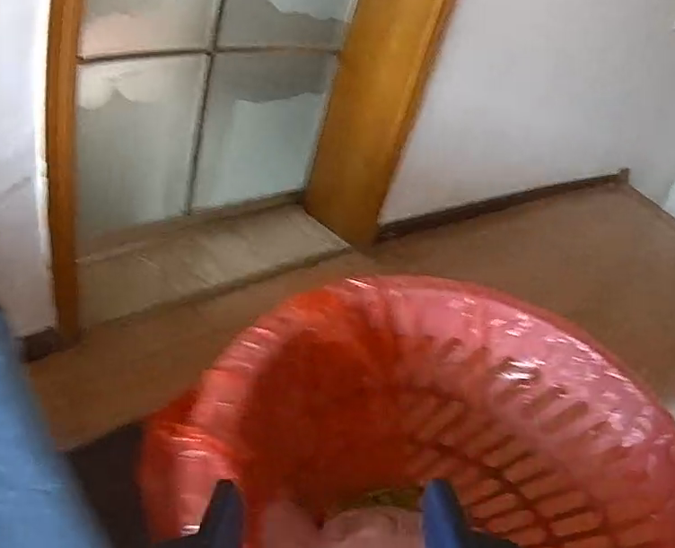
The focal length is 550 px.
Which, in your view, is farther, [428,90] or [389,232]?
[389,232]

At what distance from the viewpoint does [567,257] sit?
2236 mm

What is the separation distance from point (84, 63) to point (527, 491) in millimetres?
1215

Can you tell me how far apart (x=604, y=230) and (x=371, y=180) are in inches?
66.06

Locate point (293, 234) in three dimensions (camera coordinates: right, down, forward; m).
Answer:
(-0.141, -0.127, 1.760)

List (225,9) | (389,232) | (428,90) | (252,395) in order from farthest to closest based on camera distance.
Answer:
(389,232), (428,90), (225,9), (252,395)

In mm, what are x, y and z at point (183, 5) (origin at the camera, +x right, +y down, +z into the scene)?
(-361, -659, 1185)

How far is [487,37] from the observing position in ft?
5.123

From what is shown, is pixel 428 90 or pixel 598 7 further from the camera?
pixel 598 7

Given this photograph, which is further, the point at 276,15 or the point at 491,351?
the point at 276,15

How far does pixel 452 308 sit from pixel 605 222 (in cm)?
288.0

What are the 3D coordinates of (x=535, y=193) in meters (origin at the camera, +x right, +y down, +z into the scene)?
(0.952, -0.414, 2.548)

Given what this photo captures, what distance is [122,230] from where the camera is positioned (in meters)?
1.460

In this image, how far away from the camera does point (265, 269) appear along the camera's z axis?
1574 millimetres

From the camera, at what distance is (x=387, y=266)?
176.1 cm

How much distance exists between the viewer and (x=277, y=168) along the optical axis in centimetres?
175.1

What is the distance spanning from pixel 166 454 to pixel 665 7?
317.2cm

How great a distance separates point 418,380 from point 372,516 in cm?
9.7

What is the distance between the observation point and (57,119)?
83.7 cm

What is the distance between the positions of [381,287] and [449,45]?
4.555 feet

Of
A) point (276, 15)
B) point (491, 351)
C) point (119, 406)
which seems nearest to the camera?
point (491, 351)

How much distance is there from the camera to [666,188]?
451.8 cm

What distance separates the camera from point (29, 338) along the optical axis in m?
1.052
